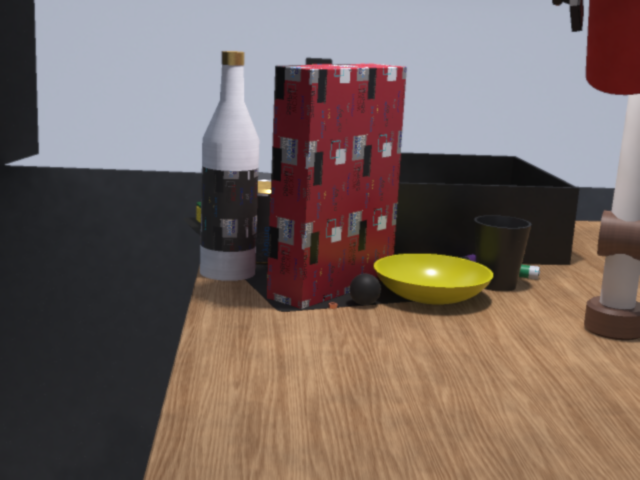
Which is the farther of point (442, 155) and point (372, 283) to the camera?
point (442, 155)

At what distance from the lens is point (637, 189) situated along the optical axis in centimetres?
103.6

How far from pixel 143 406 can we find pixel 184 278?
3.935 feet

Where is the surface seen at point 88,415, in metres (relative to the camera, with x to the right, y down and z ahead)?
(-0.612, 0.464, 2.377)

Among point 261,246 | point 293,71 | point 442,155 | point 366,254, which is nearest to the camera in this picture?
point 293,71

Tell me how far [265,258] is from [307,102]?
0.309m

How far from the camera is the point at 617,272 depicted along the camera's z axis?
41.46 inches

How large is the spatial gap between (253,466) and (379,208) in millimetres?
541

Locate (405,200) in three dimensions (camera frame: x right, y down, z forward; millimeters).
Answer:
(126, -58, 1320)

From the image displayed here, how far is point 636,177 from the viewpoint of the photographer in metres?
1.036

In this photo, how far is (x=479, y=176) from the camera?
64.16 inches

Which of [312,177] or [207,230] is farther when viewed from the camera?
[207,230]

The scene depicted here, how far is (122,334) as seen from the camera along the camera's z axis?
2.966 m

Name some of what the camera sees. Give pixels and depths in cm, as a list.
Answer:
- bottle (229, 181): 117.8 cm
- bowl (432, 275): 123.9 cm

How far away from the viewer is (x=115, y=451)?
2194 mm

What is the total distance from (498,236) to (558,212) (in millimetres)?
200

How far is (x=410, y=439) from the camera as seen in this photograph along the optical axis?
0.784m

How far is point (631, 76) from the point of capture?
2.162ft
